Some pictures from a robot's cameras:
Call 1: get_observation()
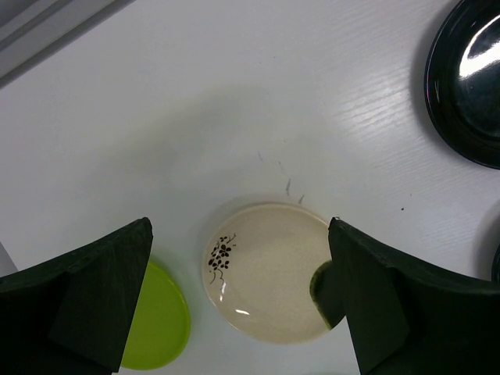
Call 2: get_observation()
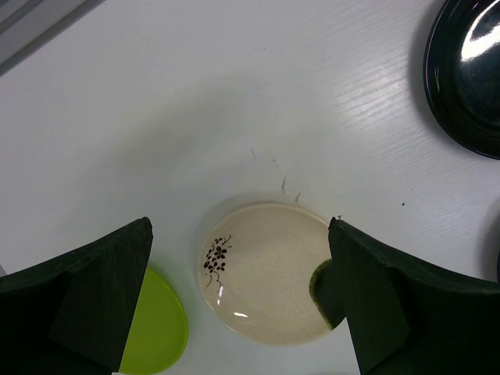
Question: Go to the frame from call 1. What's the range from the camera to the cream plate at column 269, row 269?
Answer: 12.3 inches

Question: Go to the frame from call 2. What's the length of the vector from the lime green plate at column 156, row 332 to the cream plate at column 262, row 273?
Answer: 5.6 inches

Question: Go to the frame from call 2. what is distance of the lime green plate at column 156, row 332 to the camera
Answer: 13.4 inches

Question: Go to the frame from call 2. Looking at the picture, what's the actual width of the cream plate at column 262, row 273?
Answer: 4.5 inches

